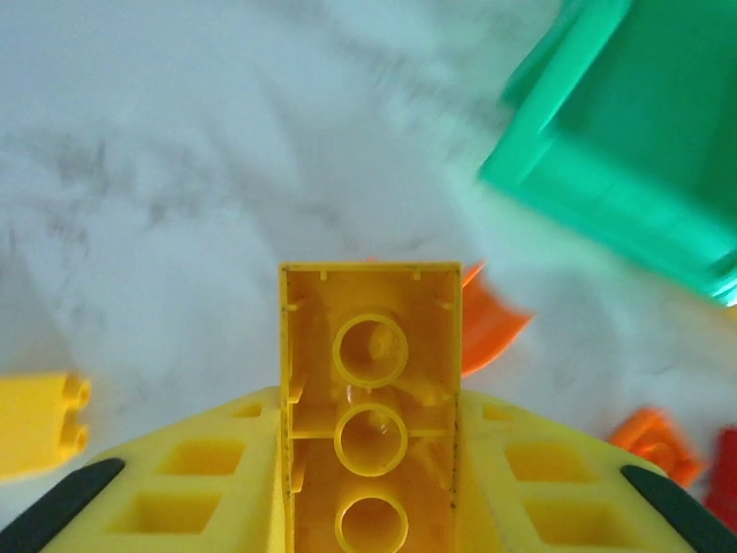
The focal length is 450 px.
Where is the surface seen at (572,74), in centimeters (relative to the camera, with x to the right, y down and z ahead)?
(6.7, -6.5, 14.6)

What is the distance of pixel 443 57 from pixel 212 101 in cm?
10.7

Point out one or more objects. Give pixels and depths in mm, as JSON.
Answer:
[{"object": "yellow brick", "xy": [371, 393], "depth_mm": 81}]

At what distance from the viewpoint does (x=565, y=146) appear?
163 mm

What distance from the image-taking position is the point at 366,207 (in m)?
0.20

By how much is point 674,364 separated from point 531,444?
0.603 ft

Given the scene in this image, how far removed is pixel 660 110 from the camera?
223 mm

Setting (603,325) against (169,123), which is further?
(603,325)

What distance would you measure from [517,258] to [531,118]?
0.07 meters

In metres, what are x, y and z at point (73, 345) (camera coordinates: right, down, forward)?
(-0.112, 0.027, 0.170)

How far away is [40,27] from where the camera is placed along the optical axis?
0.598 feet

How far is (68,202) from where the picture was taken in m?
0.18

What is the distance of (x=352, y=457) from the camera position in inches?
3.13

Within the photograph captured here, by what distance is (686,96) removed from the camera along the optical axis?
0.23 m

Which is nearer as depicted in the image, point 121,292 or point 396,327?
point 396,327

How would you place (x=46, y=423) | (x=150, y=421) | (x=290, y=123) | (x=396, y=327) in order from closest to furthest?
1. (x=396, y=327)
2. (x=46, y=423)
3. (x=150, y=421)
4. (x=290, y=123)

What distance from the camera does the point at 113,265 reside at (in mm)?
176

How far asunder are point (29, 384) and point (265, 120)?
0.13 meters
